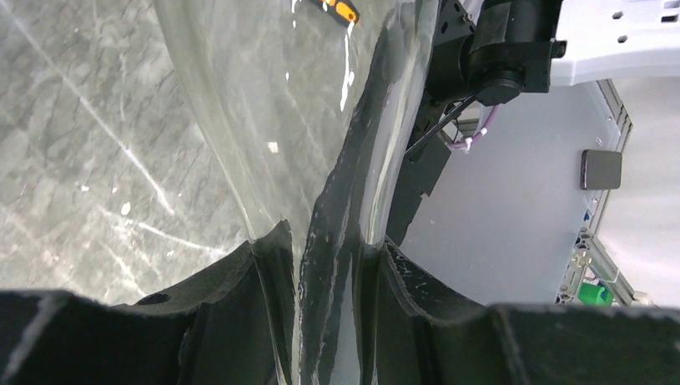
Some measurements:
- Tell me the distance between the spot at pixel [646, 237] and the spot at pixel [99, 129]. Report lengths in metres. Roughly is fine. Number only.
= 2.04
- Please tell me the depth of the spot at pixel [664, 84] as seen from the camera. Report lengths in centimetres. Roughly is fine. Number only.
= 75
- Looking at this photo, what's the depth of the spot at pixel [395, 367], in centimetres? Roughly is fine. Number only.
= 7
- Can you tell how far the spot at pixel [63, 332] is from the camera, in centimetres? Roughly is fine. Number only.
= 3
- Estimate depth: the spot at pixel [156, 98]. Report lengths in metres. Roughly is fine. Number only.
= 0.27
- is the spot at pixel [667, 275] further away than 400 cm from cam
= No.
